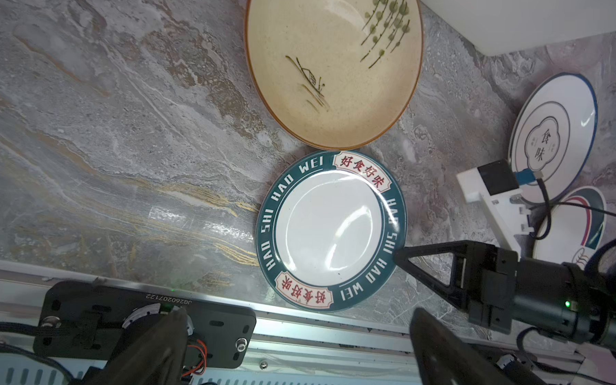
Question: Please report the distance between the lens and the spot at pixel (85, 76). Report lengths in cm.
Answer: about 18.2 centimetres

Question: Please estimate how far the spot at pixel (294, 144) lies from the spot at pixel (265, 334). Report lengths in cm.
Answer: about 22.5 centimetres

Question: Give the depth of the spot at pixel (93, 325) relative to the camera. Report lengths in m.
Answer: about 0.220 metres

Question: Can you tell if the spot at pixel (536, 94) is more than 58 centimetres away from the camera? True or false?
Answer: false

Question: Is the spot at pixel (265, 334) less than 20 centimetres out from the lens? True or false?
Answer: false

